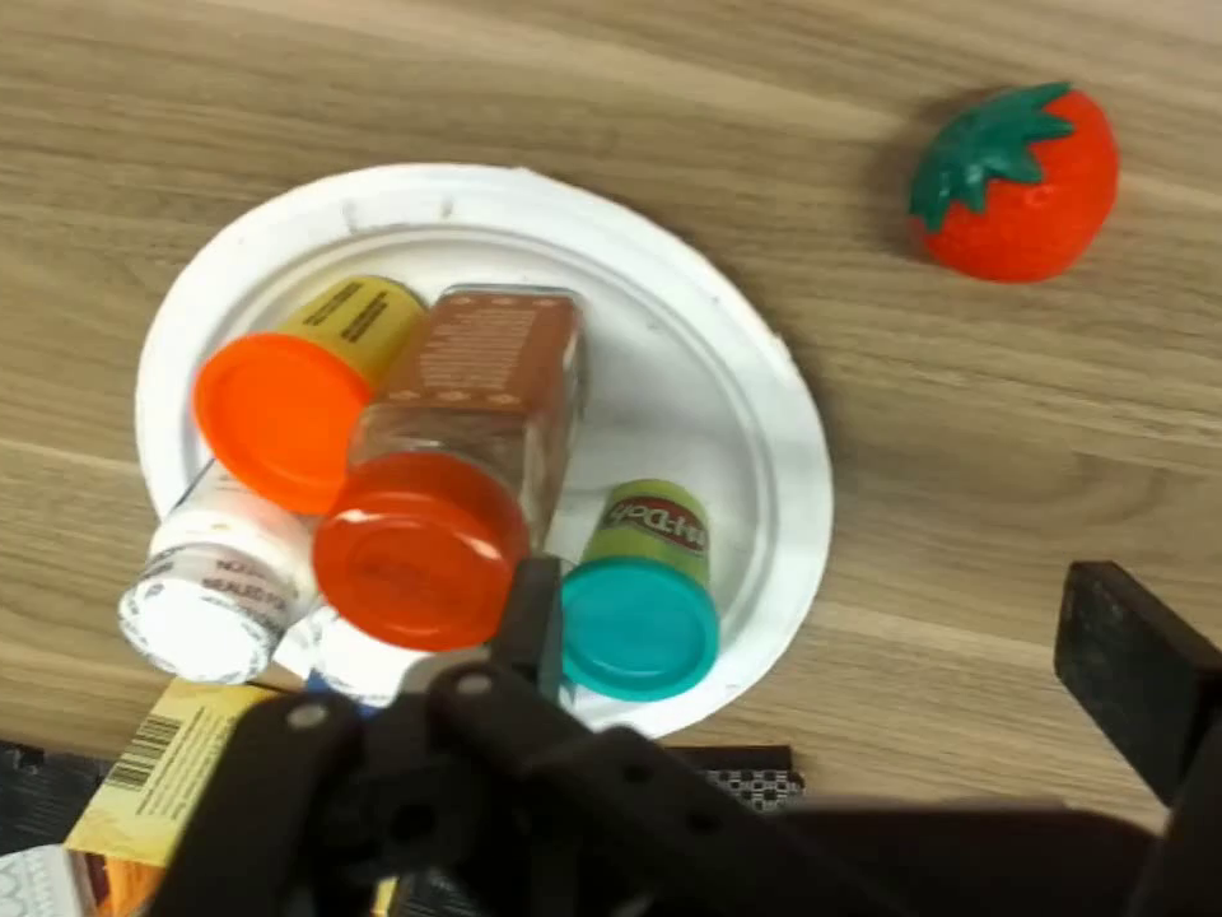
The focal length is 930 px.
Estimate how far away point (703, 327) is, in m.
0.255
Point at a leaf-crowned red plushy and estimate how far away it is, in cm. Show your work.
Pixel: (1022, 190)
Edge pixels: (1002, 91), (1025, 282)
Size in the image = sqrt((1025 - 1002)^2 + (282 - 91)^2) = 192 px
Physical size ≈ 4.3 cm
Distance from the camera = focal length * physical size / size in the image = 930 * 4.3 / 192 = 20.8 cm
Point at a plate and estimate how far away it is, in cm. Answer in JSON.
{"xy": [696, 396], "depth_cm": 28.2}
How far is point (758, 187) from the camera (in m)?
0.248
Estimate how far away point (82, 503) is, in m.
0.333
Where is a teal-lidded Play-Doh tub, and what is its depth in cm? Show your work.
Pixel: (639, 624)
Edge pixels: (642, 480), (642, 702)
Size in the image = 702 - 480 = 222 px
Physical size ≈ 6.7 cm
Distance from the camera = focal length * physical size / size in the image = 930 * 6.7 / 222 = 28.1 cm
